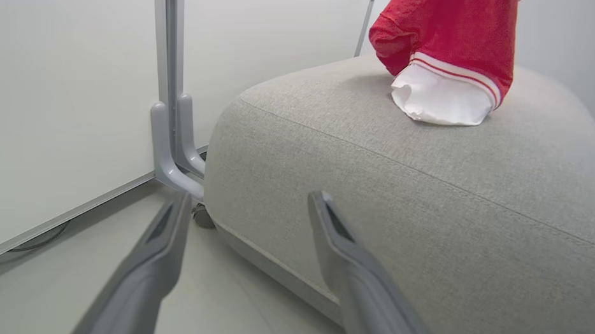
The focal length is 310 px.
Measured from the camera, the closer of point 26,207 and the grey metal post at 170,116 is point 26,207.
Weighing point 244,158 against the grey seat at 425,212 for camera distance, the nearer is the grey seat at 425,212.
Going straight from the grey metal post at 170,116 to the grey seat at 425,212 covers 22 inches.
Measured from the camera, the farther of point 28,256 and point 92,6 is point 28,256.
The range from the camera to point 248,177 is 18 inches.
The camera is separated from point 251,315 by 21 inches.
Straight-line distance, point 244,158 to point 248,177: 1 inch.
